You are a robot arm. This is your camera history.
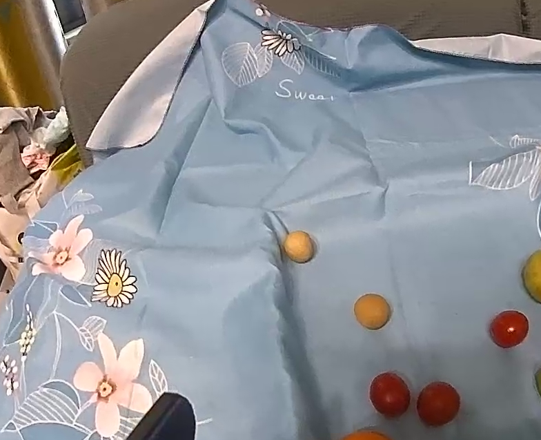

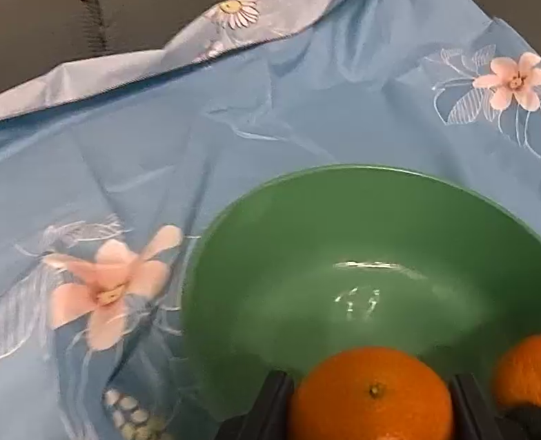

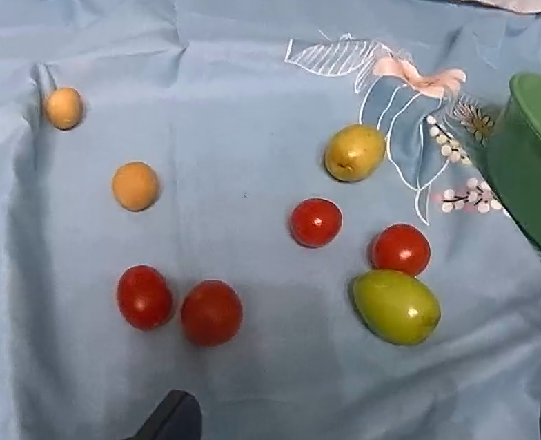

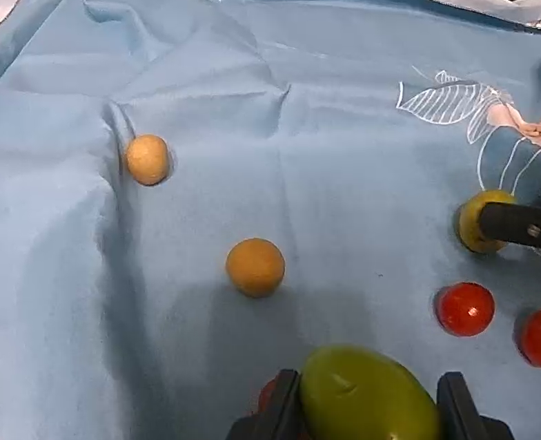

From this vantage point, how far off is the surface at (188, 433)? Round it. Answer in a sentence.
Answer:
The surface at (188, 433) lies at roughly 6 inches from the camera.
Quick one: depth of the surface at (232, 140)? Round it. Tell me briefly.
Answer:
The depth of the surface at (232, 140) is 10 inches.
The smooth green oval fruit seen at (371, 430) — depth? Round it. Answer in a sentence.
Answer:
The camera depth at the smooth green oval fruit seen at (371, 430) is 3 inches.
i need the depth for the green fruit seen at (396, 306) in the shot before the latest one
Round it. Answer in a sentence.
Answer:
Seen from the camera, the green fruit seen at (396, 306) in the shot before the latest one lies at a depth of 7 inches.
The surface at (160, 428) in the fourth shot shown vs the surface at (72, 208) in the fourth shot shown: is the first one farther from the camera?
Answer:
No
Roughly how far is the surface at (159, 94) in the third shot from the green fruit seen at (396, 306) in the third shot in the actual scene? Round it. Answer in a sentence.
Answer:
Between the surface at (159, 94) in the third shot and the green fruit seen at (396, 306) in the third shot, the distance is 9 inches.
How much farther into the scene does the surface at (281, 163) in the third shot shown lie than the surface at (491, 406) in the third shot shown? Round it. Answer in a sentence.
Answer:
With the surface at (491, 406) in the third shot shown set to zero depth, the surface at (281, 163) in the third shot shown sits at 4 inches.
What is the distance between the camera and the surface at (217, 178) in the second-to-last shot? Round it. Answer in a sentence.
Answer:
The distance from the camera to the surface at (217, 178) in the second-to-last shot is 10 inches.
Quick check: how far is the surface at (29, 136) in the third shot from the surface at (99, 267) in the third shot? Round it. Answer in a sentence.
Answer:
In the real scene, the surface at (29, 136) in the third shot and the surface at (99, 267) in the third shot are separated by 4 inches, point to point.
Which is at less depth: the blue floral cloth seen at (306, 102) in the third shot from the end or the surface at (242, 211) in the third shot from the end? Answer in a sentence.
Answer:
Of the surface at (242, 211) in the third shot from the end and the blue floral cloth seen at (306, 102) in the third shot from the end, the one nearer the lens is the surface at (242, 211) in the third shot from the end.
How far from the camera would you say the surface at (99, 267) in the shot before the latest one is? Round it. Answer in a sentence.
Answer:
Relative to the camera, the surface at (99, 267) in the shot before the latest one sits at a depth of 8 inches.
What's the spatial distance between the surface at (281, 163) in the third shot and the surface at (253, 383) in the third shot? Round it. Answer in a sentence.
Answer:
The actual distance between the surface at (281, 163) in the third shot and the surface at (253, 383) in the third shot is close to 6 inches.
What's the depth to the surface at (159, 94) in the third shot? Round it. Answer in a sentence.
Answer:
The surface at (159, 94) in the third shot is at a depth of 12 inches.
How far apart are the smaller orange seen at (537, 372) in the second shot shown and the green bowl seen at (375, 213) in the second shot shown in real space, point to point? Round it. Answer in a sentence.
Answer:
A string stretched from the smaller orange seen at (537, 372) in the second shot shown to the green bowl seen at (375, 213) in the second shot shown would measure 7 inches.
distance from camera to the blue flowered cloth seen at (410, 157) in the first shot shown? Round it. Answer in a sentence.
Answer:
Relative to the camera, the blue flowered cloth seen at (410, 157) in the first shot shown sits at a depth of 17 inches.
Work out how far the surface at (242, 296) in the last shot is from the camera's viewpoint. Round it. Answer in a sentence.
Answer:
From the lens, the surface at (242, 296) in the last shot is about 8 inches away.
